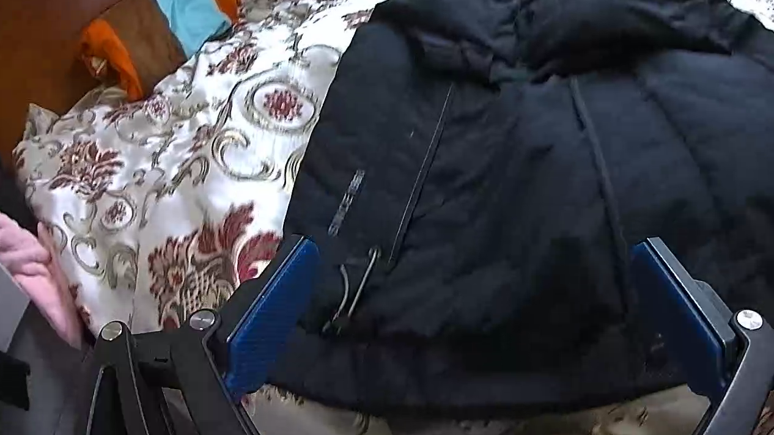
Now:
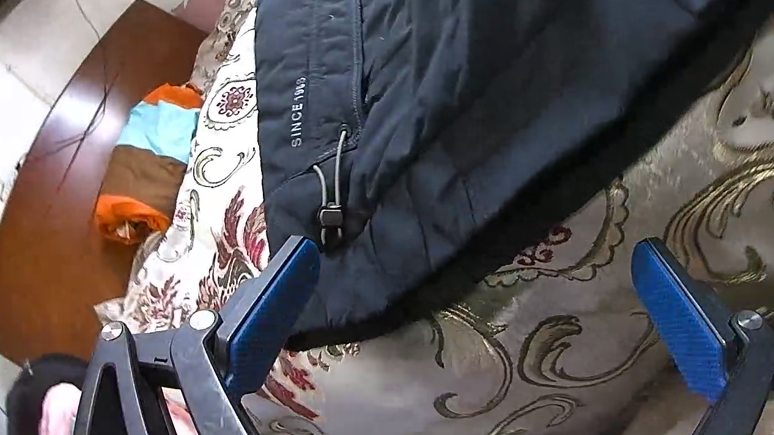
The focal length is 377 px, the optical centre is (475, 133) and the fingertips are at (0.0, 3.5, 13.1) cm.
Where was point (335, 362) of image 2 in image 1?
[282, 399]
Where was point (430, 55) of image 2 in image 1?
[475, 267]
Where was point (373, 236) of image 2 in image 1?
[367, 358]
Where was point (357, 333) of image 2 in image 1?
[312, 398]
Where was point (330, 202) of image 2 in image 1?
[345, 310]
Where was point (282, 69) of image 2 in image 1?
[350, 149]
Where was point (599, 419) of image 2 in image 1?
out of view
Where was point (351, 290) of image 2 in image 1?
[329, 378]
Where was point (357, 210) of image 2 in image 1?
[364, 331]
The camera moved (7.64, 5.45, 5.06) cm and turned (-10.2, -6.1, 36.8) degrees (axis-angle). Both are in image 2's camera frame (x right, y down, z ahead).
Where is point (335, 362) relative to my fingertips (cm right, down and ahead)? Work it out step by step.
Match in image 1: (282, 399)
Lens distortion: too large to triangulate
Depth by eye ≈ 15.3 cm
Right of the camera ≈ -6.9 cm
Down from the camera ≈ 11.4 cm
Offset = (right, down, depth) − fingertips = (-6.9, 11.4, 15.3) − (0.0, 3.5, 13.1) = (-6.9, 7.9, 2.2) cm
Would closing now pinch that exact spot? no
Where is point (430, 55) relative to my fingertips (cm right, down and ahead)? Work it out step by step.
Match in image 1: (475, 267)
Lens distortion: small
Corrected for the turn = (475, 267) rotated by (10.2, 6.1, -36.8) degrees = (570, 163)
Parallax in x = 570 − 430 = 140 px
Pixels from centre = 570 − 475 = 95 px
Depth = (focal length × move right − pixels from centre × move ahead) ÷ parallax = (377 × 7.64 − 95 × 5.06) ÷ 140 = (2880.28 − 480.7) ÷ 140 = 2399.58 ÷ 140 = 17.1 cm
Right of the camera = (x − centre x) × depth ÷ focal length = (430 − 475) × 17.1 ÷ 377 = -2.0 cm
Down from the camera = (y − centre y) × depth ÷ focal length = (55 − 133) × 17.1 ÷ 377 = -3.5 cm
Offset = (right, down, depth) − fingertips = (-2.0, -3.5, 17.1) − (0.0, 3.5, 13.1) = (-2.0, -7.0, 4.0) cm
Would closing now pinch that exact spot? no
